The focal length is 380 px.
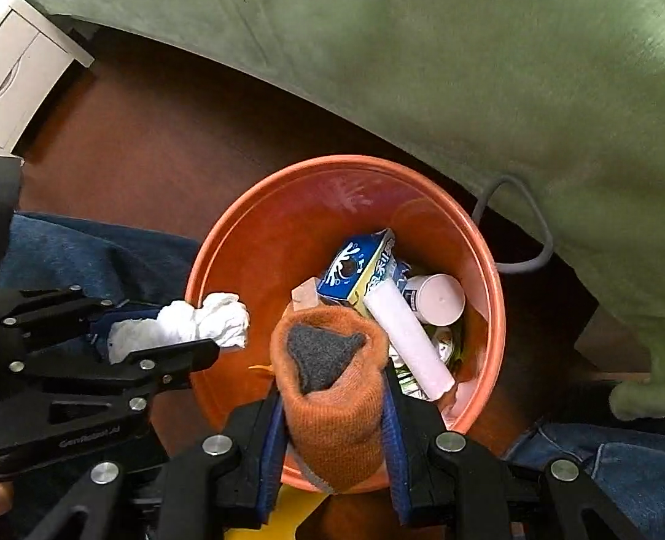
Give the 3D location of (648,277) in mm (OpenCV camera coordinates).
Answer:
(176, 2, 156)

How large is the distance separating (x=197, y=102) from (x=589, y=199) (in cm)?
84.7

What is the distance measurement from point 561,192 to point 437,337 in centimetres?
19.7

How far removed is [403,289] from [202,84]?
754mm

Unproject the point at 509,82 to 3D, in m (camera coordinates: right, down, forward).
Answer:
(0.081, -0.087, 0.144)

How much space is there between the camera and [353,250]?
0.36m

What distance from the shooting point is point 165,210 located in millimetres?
722

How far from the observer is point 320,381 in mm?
107

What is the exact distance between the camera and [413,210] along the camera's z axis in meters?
0.29

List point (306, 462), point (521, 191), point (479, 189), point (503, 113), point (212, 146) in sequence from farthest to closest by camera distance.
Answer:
point (212, 146)
point (479, 189)
point (521, 191)
point (503, 113)
point (306, 462)

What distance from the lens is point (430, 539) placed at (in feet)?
1.39

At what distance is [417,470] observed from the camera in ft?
0.23

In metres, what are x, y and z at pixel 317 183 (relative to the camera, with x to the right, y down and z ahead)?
(-0.012, -0.070, 0.303)

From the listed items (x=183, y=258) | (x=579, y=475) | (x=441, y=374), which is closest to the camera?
(x=579, y=475)

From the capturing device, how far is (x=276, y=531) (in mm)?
317

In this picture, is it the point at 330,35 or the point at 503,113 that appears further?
the point at 330,35

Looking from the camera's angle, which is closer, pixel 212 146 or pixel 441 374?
pixel 441 374

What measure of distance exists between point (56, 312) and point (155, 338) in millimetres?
54

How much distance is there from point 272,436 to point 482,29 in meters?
0.17

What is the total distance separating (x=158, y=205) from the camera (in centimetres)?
73.4

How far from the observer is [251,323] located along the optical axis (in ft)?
1.21

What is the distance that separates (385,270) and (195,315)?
0.635ft

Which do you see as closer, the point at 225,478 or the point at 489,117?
the point at 225,478
